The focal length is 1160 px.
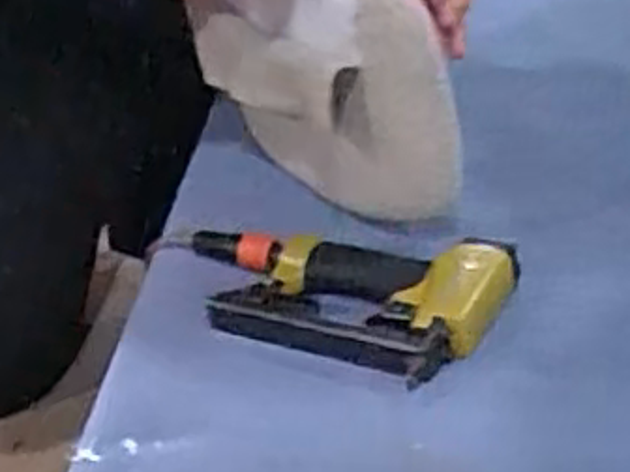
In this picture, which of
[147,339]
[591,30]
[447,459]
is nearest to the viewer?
[447,459]

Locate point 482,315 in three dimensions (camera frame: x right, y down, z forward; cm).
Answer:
(11.5, 5.5, 78.9)

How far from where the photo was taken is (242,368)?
816mm

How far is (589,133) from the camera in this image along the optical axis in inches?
40.49

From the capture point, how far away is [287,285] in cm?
87.4

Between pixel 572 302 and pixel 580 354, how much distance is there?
5.7 centimetres

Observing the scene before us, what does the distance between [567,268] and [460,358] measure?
134 mm

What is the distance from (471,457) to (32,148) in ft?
2.519

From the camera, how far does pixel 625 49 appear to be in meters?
1.184

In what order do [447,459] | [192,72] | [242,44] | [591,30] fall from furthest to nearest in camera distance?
[591,30], [192,72], [242,44], [447,459]

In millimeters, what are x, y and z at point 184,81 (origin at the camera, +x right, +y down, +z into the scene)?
(-122, -145, 1100)

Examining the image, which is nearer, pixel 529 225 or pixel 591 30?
pixel 529 225

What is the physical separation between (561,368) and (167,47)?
499 mm

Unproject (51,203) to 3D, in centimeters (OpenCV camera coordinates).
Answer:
(-31.0, -3.8, 137.6)

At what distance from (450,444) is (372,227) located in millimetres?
255

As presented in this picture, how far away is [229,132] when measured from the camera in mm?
1076

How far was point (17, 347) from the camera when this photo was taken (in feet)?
4.983

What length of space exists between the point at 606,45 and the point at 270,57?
1.465 ft

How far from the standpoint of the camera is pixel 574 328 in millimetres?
791

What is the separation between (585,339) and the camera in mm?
782

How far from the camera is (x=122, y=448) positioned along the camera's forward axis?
764mm

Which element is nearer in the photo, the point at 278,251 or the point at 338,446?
the point at 338,446

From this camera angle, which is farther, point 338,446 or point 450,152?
point 450,152
